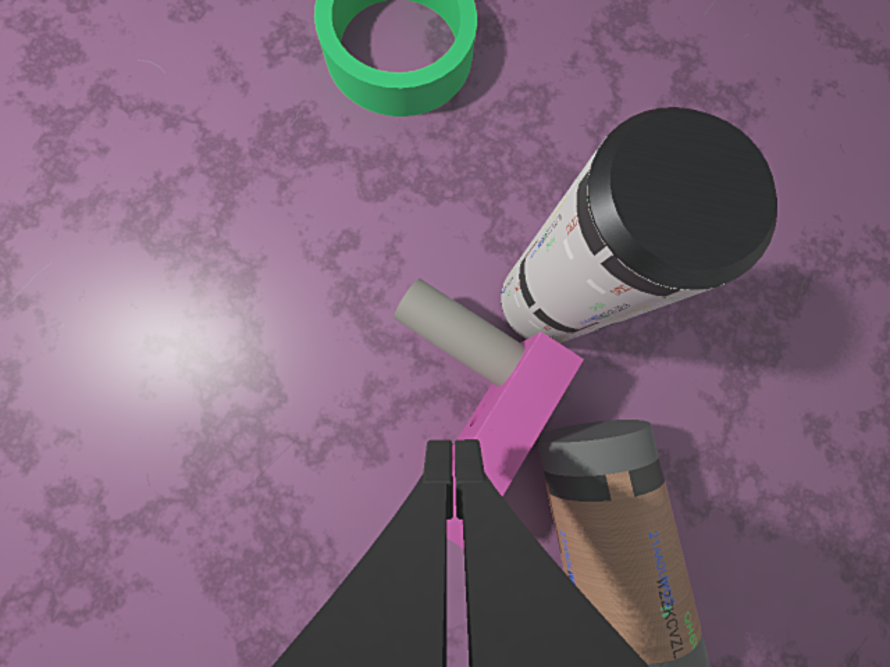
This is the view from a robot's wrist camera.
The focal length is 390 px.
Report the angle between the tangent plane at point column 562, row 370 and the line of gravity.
Roughly 90 degrees
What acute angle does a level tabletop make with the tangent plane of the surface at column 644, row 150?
Roughly 0 degrees
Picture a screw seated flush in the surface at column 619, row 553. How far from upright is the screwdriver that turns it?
Roughly 21 degrees
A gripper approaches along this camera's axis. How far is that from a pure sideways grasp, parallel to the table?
Roughly 81 degrees
